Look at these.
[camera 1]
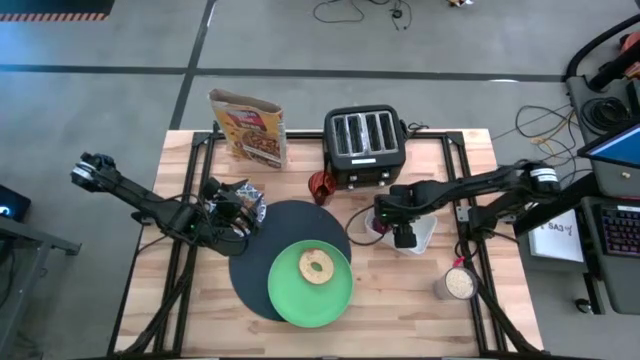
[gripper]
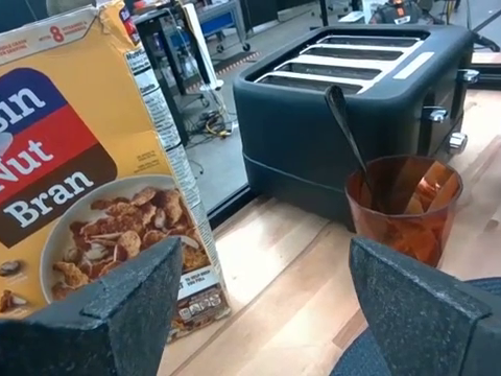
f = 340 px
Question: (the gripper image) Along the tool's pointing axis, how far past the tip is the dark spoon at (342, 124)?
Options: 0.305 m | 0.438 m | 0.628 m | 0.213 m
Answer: 0.213 m

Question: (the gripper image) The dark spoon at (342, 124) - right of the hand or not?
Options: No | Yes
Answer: Yes

